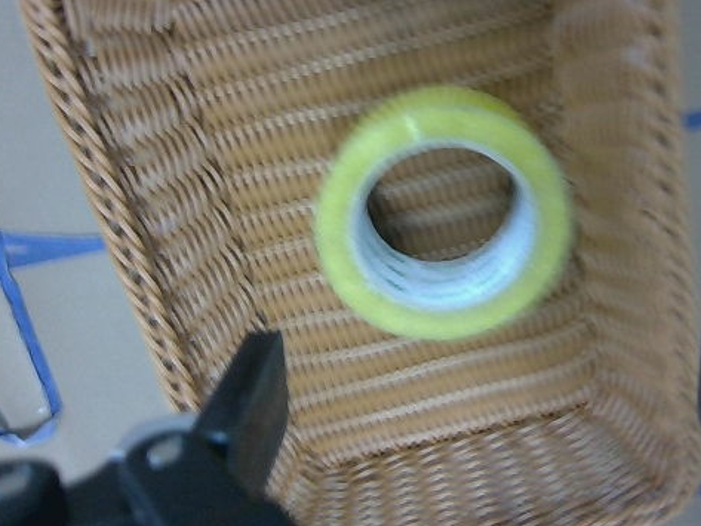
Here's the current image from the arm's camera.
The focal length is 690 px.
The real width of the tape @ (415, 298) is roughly 11 cm.
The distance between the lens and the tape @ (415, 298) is 32 cm.
